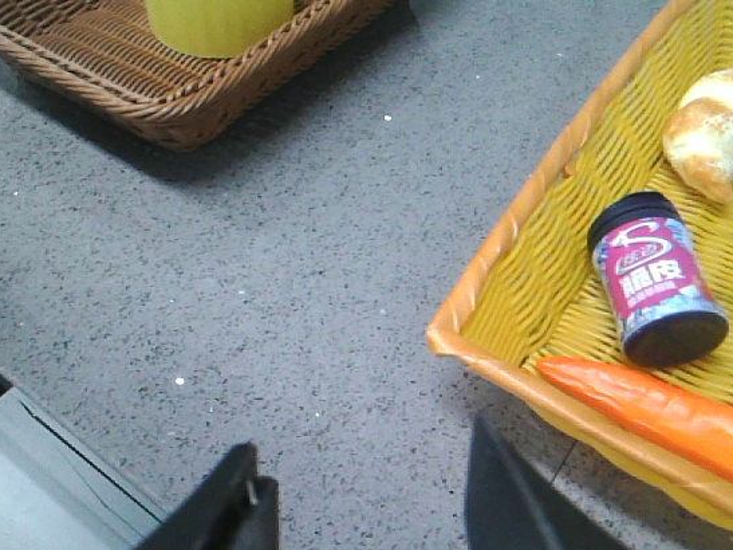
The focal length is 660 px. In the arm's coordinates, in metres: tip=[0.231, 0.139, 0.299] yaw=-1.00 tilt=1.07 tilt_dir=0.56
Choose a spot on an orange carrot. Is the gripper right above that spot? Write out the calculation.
Orange carrot: at (666, 420)
Going straight down, the gripper lands: below the picture
Error right in the picture ≈ 0.131 m
Error up in the picture ≈ 0.097 m
Picture right, in the arm's axes = (cos(yaw), sin(yaw)) = (cos(-1.00), sin(-1.00)) = (0.540, -0.841)
Picture up, in the arm's axes = (-sin(yaw), cos(yaw)) = (0.841, 0.540)
Move = error right × picture right + error up × picture up = 0.131 × (0.540, -0.841) + 0.097 × (0.841, 0.540) = (0.152, -0.058) m
New position = tip + move = (0.231, 0.139) + (0.152, -0.058) = (0.383, 0.081) m
Length of the move = √(0.152² + (-0.058)²) = 0.163 m
Lined up (within 0.02 m)? 0.163 ≥ 0.02, so no
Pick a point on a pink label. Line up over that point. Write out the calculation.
Pink label: at (655, 281)
Going straight down, the gripper lands: below the picture
Error right in the picture ≈ 0.138 m
Error up in the picture ≈ 0.160 m
Picture right, in the arm's axes = (cos(yaw), sin(yaw)) = (cos(-1.00), sin(-1.00)) = (0.540, -0.841)
Picture up, in the arm's axes = (-sin(yaw), cos(yaw)) = (0.841, 0.540)
Move = error right × picture right + error up × picture up = 0.138 × (0.540, -0.841) + 0.160 × (0.841, 0.540) = (0.209, -0.030) m
New position = tip + move = (0.231, 0.139) + (0.209, -0.030) = (0.440, 0.109) m
Length of the move = √(0.209² + (-0.030)²) = 0.211 m
Already lined up (within 0.02 m)? 0.211 ≥ 0.02, so no
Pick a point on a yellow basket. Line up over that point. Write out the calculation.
Yellow basket: at (507, 289)
Going straight down, the gripper lands: below the picture
Error right in the picture ≈ 0.069 m
Error up in the picture ≈ 0.156 m
Picture right, in the arm's axes = (cos(yaw), sin(yaw)) = (cos(-1.00), sin(-1.00)) = (0.540, -0.841)
Picture up, in the arm's axes = (-sin(yaw), cos(yaw)) = (0.841, 0.540)
Move = error right × picture right + error up × picture up = 0.069 × (0.540, -0.841) + 0.156 × (0.841, 0.540) = (0.168, 0.026) m
New position = tip + move = (0.231, 0.139) + (0.168, 0.026) = (0.399, 0.165) m
Length of the move = √(0.168² + 0.026²) = 0.170 m
Already lined up (within 0.02 m)? 0.170 ≥ 0.02, so no
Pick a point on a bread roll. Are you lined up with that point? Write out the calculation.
Bread roll: at (729, 124)
Going straight down, the gripper lands: below the picture
Error right in the picture ≈ 0.214 m
Error up in the picture ≈ 0.277 m
Picture right, in the arm's axes = (cos(yaw), sin(yaw)) = (cos(-1.00), sin(-1.00)) = (0.540, -0.841)
Picture up, in the arm's axes = (-sin(yaw), cos(yaw)) = (0.841, 0.540)
Move = error right × picture right + error up × picture up = 0.214 × (0.540, -0.841) + 0.277 × (0.841, 0.540) = (0.349, -0.030) m
New position = tip + move = (0.231, 0.139) + (0.349, -0.030) = (0.580, 0.109) m
Length of the move = √(0.349² + (-0.030)²) = 0.350 m
Lined up (within 0.02 m)? 0.350 ≥ 0.02, so no
